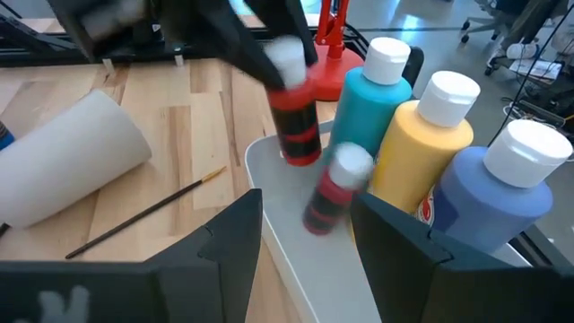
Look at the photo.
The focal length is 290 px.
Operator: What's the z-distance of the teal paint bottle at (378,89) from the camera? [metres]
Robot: About 0.207 meters
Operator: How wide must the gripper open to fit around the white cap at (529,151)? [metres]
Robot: About 0.033 meters
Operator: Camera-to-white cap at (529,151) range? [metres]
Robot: About 0.130 meters
